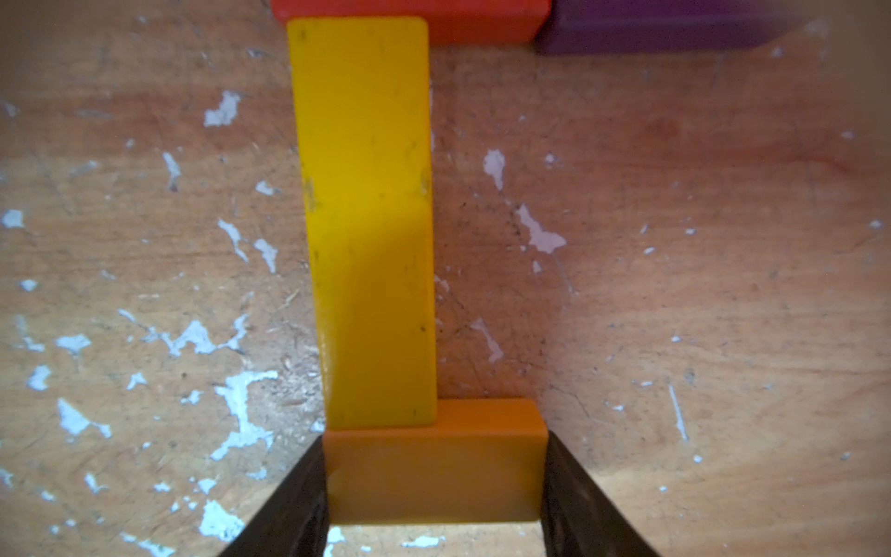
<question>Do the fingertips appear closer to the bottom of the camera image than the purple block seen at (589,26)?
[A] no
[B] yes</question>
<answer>[B] yes</answer>
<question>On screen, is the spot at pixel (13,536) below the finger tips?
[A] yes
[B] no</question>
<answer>[A] yes</answer>
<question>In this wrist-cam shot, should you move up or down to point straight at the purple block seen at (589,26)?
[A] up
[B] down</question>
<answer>[A] up</answer>
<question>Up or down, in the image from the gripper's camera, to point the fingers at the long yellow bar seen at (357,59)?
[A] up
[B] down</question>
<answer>[A] up</answer>
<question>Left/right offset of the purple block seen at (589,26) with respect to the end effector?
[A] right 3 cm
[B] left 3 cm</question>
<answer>[A] right 3 cm</answer>
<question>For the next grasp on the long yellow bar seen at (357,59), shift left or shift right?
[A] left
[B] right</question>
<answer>[A] left</answer>
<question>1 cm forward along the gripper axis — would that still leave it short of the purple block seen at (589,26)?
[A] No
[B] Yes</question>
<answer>[B] Yes</answer>
